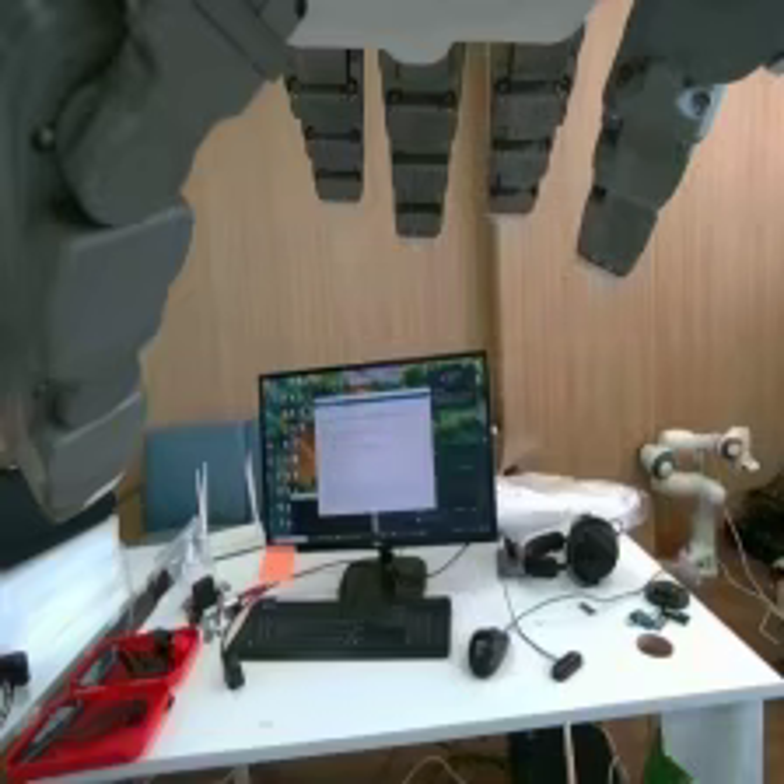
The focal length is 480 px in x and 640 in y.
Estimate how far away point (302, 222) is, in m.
2.82
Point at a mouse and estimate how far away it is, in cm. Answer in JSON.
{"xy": [488, 649], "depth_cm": 84.0}
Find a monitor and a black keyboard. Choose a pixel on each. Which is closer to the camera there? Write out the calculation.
Monitor: pixel (386, 456), depth ≈ 110.5 cm
Black keyboard: pixel (421, 628), depth ≈ 94.6 cm
Depths: 94.6 < 110.5
Closer: black keyboard
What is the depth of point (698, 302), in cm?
276.9
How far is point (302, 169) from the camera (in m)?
2.80
